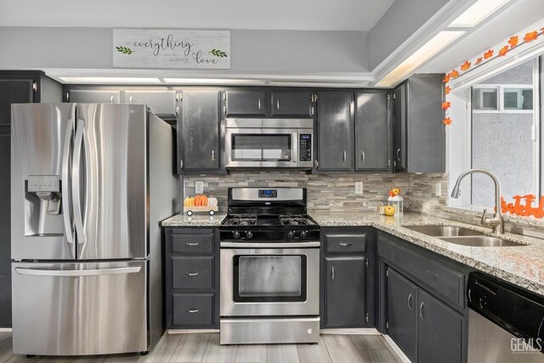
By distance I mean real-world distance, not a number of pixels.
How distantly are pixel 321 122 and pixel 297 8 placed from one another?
985mm

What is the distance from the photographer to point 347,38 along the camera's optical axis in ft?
9.17

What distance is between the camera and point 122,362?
7.22 ft

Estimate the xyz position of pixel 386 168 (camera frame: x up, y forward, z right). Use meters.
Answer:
(0.12, 3.01, 1.09)

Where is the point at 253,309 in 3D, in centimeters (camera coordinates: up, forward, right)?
(-100, 248, -14)

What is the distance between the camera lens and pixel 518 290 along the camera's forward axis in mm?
1153

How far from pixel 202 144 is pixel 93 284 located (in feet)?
4.58

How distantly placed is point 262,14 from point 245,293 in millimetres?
2216

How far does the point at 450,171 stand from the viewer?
8.65 feet

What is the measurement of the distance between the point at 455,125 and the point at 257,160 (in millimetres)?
1688

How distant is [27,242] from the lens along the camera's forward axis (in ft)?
7.21

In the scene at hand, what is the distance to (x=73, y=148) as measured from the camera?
2166 mm

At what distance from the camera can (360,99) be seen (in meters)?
2.99

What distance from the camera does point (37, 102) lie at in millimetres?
2605

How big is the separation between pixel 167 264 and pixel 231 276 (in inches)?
21.3

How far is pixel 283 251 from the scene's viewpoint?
8.17 ft

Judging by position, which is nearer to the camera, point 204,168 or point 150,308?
point 150,308

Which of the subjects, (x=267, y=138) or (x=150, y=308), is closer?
(x=150, y=308)

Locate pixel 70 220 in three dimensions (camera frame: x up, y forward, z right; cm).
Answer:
(-27, 215, -137)

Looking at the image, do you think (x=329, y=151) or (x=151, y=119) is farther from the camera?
(x=329, y=151)

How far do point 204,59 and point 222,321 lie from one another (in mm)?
2165
